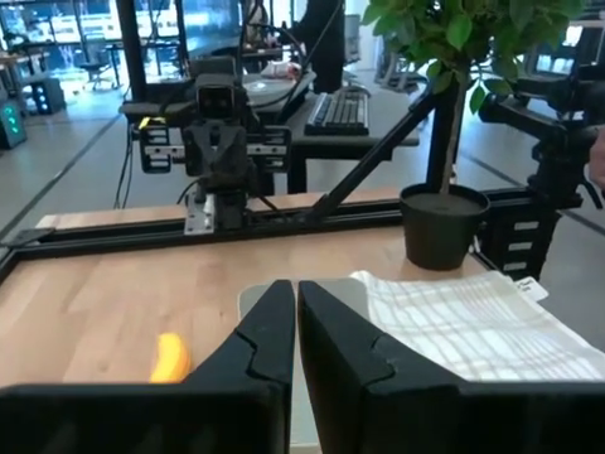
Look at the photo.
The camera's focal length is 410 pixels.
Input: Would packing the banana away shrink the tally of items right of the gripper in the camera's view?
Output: no
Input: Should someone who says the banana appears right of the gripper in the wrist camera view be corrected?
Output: yes
